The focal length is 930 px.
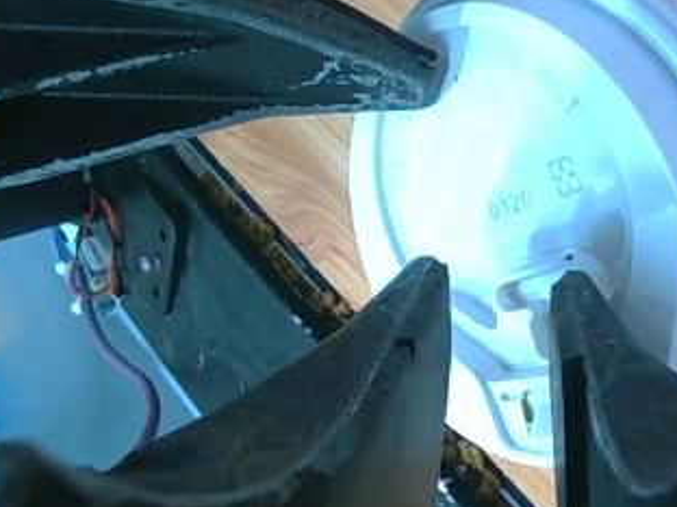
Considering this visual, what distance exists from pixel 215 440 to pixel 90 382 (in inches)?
23.20

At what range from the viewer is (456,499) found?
1.216 feet

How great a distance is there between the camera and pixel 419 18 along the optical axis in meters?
0.156

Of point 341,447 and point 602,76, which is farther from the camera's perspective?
point 602,76

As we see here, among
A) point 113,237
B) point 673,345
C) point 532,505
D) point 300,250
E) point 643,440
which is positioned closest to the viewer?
point 643,440

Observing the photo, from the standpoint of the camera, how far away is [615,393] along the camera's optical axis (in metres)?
0.088

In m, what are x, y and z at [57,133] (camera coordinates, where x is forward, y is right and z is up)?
(0.162, -0.044, 0.020)

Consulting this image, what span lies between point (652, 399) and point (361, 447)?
0.028m

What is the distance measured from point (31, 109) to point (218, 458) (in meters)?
0.102

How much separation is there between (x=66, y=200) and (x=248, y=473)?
1.562 ft

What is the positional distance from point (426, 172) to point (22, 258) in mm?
576

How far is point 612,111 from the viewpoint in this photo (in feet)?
0.414

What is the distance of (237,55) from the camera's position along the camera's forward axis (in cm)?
14.6

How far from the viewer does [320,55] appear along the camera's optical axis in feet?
0.469

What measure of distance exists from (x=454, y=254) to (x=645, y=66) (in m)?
0.053

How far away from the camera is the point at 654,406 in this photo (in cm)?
8.4

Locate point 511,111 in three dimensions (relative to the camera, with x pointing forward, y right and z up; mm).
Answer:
(144, 27, 22)

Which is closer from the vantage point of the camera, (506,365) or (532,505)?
(506,365)

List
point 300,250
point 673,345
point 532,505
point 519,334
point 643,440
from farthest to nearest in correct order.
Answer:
1. point 300,250
2. point 532,505
3. point 519,334
4. point 673,345
5. point 643,440

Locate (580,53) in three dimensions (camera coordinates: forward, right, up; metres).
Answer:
(0.128, 0.034, 0.029)

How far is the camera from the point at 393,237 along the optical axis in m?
0.177

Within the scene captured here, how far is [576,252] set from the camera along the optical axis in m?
0.139

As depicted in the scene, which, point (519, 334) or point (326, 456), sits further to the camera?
point (519, 334)
